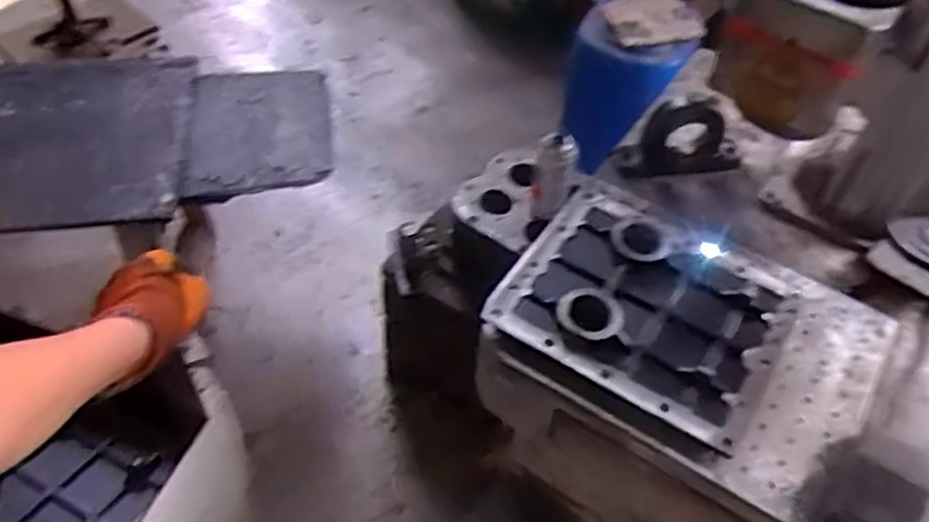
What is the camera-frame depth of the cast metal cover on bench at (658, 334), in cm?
74.5
